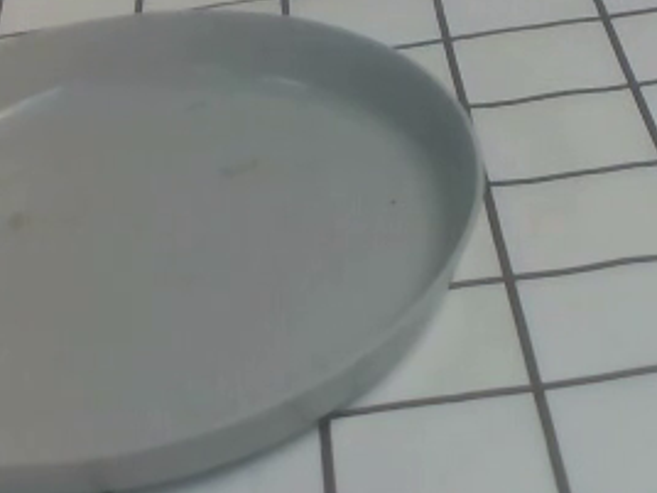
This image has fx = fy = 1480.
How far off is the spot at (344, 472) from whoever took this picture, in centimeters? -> 32.0 cm
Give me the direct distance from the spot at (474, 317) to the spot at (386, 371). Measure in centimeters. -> 2.9 cm
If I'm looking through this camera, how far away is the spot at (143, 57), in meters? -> 0.458 m
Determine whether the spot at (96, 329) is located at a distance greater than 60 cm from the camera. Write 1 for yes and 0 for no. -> 0
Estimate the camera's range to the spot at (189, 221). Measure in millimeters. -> 398 mm
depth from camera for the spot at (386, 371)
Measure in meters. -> 0.342 m
